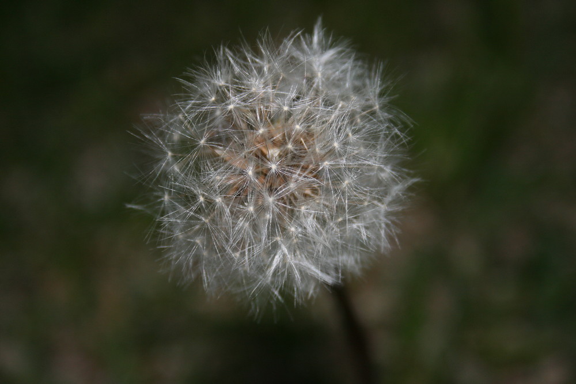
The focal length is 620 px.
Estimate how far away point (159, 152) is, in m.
0.10
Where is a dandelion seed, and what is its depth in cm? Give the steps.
Location: (278, 168)
Opposite edges: (211, 290), (347, 46)
Span in pixels = sqrt((347 - 211)^2 + (290 - 46)^2) = 279 px
Actual span: about 4.2 cm
Distance = focal length * actual span / span in pixels = 620 * 4.2 / 279 = 9.3 cm
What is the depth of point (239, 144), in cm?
9.1
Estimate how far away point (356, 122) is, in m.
0.10
